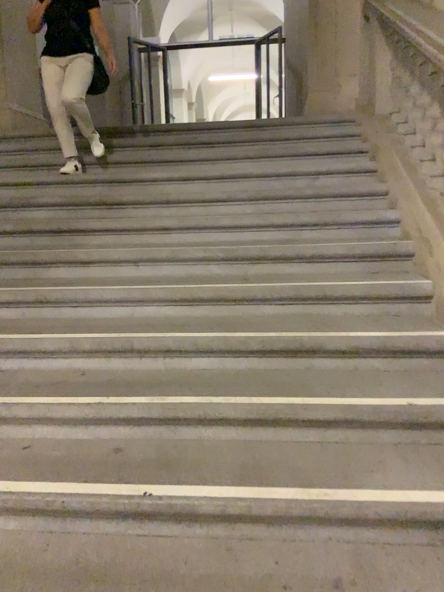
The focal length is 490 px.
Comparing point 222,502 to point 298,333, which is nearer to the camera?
point 222,502

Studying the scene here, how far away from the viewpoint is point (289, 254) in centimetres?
260

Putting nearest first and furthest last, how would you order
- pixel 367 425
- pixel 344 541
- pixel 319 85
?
pixel 344 541
pixel 367 425
pixel 319 85

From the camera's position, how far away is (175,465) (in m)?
1.64

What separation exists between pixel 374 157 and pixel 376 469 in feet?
8.27

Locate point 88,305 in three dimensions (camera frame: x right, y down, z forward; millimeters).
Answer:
(-647, 77, 2389)

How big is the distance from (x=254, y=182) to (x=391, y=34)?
1.24 metres

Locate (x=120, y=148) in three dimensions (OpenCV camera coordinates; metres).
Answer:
(-0.83, -1.16, 4.03)

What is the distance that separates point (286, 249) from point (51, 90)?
2.12 meters

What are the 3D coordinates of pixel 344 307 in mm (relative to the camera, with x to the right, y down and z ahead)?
(557, 81, 2217)

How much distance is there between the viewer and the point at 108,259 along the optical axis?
8.87ft

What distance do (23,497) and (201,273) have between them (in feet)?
4.34

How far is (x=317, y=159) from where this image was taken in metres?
3.68

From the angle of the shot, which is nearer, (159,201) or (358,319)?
(358,319)

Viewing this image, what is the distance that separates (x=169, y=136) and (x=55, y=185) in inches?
45.8

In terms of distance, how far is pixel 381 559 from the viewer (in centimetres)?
139

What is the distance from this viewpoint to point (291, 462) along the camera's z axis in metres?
1.60

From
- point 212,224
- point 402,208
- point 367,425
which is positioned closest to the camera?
point 367,425

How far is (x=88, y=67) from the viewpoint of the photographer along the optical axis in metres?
3.44

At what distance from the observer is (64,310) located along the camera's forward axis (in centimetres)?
237

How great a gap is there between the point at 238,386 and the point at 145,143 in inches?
110

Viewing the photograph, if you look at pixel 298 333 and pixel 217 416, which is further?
pixel 298 333

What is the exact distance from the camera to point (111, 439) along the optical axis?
5.85 ft
